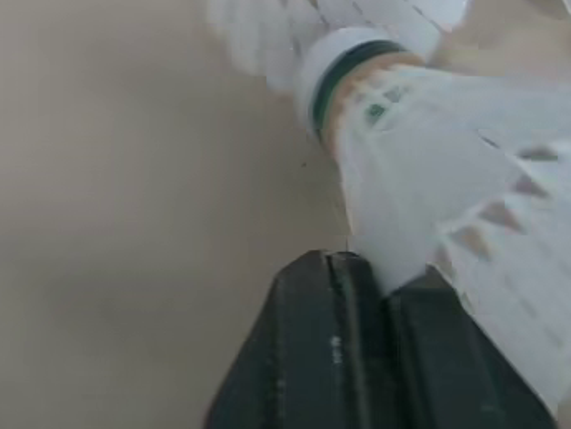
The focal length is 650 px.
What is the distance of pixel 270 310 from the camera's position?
0.238 feet

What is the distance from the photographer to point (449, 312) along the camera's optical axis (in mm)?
70

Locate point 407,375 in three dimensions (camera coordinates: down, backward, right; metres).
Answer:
(0.016, -0.063, 0.012)

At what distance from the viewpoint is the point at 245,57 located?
0.148 metres

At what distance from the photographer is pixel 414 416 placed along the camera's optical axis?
0.060m

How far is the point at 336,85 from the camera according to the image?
0.120 metres

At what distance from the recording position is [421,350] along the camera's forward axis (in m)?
0.064

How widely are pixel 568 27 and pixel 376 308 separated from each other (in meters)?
0.123

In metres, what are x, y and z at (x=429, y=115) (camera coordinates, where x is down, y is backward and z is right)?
(-0.015, -0.100, 0.022)

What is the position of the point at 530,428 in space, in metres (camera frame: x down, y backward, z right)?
(0.020, -0.060, 0.023)

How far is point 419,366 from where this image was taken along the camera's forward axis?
0.205 feet

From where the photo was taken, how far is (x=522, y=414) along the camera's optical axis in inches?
2.39

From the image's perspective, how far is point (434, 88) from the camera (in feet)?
0.346

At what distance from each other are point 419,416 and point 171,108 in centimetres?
10.7

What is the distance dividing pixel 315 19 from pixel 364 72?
35mm
